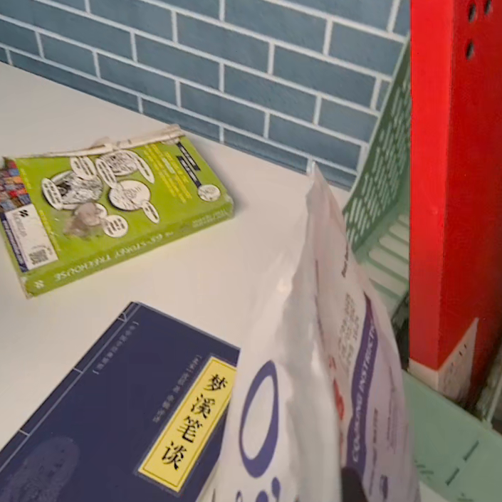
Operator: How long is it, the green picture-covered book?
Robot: Approximately 19.9 centimeters.
